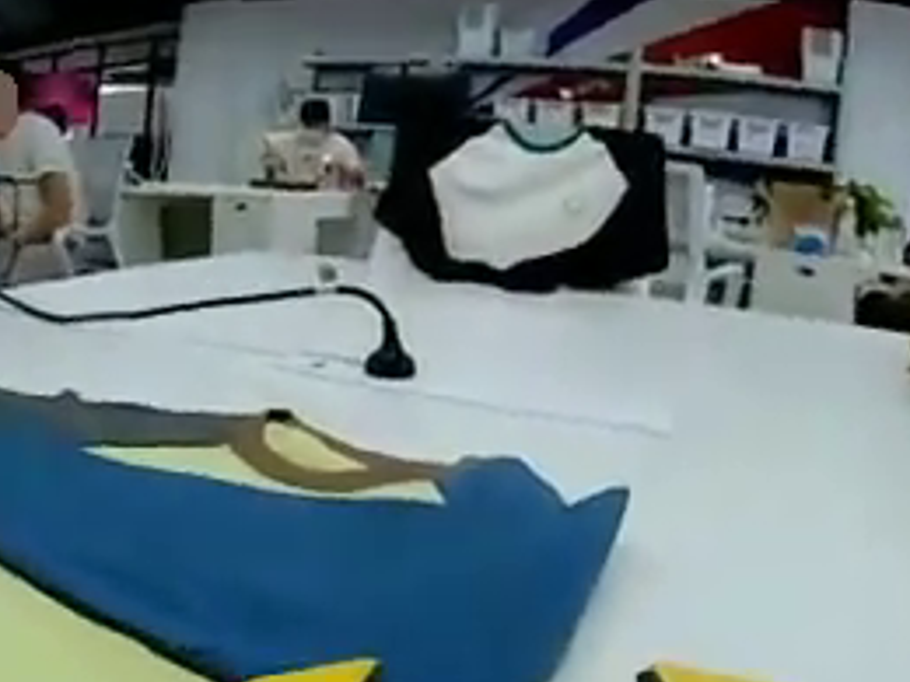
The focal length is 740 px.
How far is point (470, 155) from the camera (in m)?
1.208
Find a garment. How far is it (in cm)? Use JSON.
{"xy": [488, 208], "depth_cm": 116.4}
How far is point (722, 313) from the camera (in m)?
0.975
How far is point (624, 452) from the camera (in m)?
0.421
